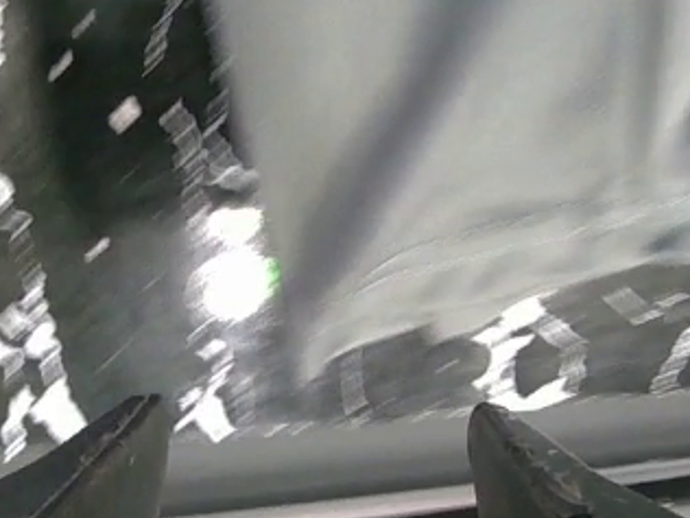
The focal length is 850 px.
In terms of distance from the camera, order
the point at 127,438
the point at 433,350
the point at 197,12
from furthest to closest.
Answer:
the point at 433,350, the point at 197,12, the point at 127,438

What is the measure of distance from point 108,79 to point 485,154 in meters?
0.085

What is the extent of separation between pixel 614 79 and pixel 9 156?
13.4 centimetres

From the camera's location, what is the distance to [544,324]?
22.4 centimetres

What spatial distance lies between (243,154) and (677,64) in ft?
0.342

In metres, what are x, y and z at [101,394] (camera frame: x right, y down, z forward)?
(-0.057, 0.032, 0.196)

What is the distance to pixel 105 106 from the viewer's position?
171mm

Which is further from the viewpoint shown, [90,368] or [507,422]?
[90,368]

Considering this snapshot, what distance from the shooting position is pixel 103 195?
0.178 metres

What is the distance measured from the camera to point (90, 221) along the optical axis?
0.179m

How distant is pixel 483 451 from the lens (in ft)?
0.467

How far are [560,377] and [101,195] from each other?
131 mm

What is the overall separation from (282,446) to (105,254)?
7.0 centimetres

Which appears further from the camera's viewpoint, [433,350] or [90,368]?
[433,350]

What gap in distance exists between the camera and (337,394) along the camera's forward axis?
0.215 meters

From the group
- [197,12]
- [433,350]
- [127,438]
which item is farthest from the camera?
[433,350]

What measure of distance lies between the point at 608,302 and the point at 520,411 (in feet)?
0.125

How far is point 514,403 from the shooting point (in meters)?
0.233

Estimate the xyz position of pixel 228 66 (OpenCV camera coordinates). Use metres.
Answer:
(-0.024, -0.039, 0.175)

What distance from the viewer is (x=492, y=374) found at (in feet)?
0.742

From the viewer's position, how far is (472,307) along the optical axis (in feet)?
0.707

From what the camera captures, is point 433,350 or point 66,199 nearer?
point 66,199

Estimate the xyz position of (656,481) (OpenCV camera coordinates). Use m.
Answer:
(0.098, 0.070, 0.265)
